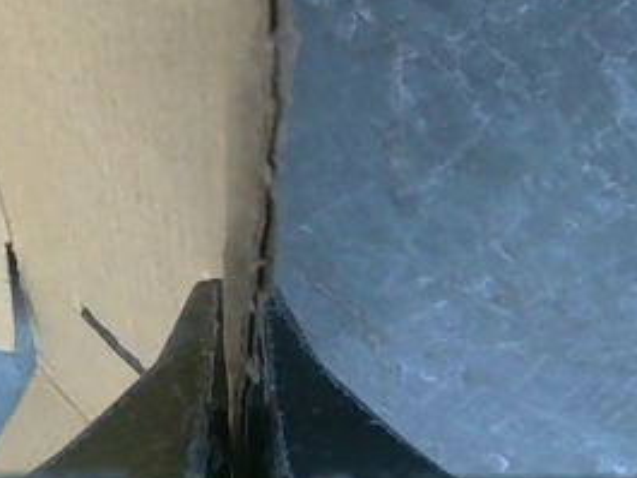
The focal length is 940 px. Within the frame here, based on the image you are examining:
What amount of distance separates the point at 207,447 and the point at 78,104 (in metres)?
0.157

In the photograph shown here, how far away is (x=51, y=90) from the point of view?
0.222 meters

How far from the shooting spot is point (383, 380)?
0.316 meters

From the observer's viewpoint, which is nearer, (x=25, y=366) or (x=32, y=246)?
(x=32, y=246)

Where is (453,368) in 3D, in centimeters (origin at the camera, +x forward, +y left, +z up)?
(31.7, -4.4, -4.2)

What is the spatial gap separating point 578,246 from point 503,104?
2.40 inches

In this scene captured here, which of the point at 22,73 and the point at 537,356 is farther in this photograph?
the point at 537,356

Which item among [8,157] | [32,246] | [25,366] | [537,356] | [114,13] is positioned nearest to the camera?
[114,13]

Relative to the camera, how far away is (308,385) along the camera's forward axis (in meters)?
0.100

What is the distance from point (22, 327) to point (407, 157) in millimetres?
125

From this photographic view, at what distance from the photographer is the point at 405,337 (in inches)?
11.97

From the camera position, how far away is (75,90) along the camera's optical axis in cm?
22.3

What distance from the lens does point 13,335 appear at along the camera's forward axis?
0.279 metres

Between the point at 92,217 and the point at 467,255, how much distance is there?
0.110 m

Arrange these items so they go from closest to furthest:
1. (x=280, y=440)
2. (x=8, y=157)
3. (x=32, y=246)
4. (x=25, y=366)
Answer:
(x=280, y=440)
(x=8, y=157)
(x=32, y=246)
(x=25, y=366)

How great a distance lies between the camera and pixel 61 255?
256 mm

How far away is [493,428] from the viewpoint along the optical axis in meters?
0.343

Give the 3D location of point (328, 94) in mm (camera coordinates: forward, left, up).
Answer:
(239, -2, 37)

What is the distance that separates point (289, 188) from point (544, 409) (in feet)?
0.460

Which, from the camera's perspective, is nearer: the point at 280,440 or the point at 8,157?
the point at 280,440

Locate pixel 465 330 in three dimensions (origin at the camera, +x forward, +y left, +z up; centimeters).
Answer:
(30.5, -4.6, -2.9)

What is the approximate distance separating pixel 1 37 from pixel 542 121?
140mm

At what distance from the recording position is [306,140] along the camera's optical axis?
24.7 centimetres
